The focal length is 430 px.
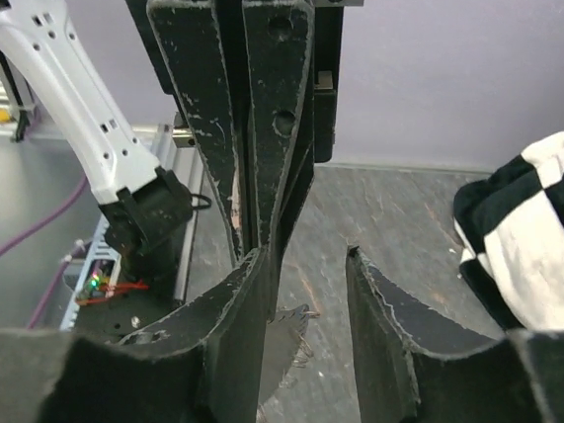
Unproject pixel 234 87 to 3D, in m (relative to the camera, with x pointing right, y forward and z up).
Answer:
(-0.016, 0.149, 0.043)

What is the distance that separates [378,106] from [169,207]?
1.478ft

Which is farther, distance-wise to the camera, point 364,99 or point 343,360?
point 364,99

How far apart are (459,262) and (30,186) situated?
0.639 m

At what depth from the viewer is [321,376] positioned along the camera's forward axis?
0.481 m

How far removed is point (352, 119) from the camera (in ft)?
2.539

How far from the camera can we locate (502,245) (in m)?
0.550

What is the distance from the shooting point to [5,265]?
0.547 m

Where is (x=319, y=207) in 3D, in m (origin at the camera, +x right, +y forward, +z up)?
(0.060, 0.670, 0.007)

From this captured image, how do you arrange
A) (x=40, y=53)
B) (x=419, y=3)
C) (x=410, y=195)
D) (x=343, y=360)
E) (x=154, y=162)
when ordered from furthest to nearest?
(x=410, y=195)
(x=419, y=3)
(x=343, y=360)
(x=154, y=162)
(x=40, y=53)

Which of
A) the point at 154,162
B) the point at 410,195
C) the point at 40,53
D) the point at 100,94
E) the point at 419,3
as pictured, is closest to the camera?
the point at 40,53

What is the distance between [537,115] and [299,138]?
2.527ft

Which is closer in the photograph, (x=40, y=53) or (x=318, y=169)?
(x=40, y=53)

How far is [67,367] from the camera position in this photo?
35mm

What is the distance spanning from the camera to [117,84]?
726mm

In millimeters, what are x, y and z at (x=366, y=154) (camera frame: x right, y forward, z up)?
(167, 825, 111)

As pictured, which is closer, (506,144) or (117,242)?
(117,242)

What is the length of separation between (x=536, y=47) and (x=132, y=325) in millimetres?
739

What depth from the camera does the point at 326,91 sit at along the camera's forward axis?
0.179 meters

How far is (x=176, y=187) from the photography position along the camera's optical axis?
1.562 ft

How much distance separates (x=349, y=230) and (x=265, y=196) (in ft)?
1.614

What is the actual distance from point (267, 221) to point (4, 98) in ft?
2.662

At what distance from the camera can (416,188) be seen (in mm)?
725
